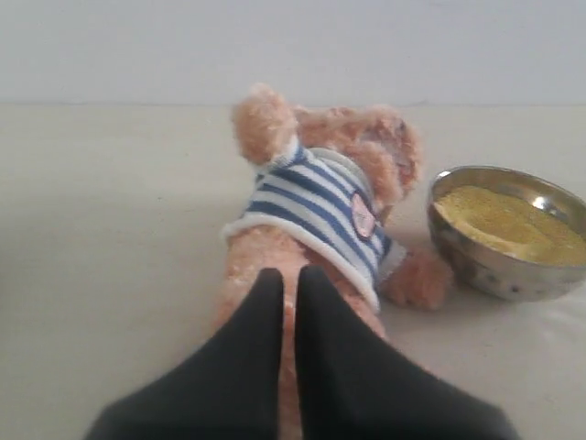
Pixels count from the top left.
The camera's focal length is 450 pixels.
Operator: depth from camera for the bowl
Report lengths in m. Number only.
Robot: 0.342
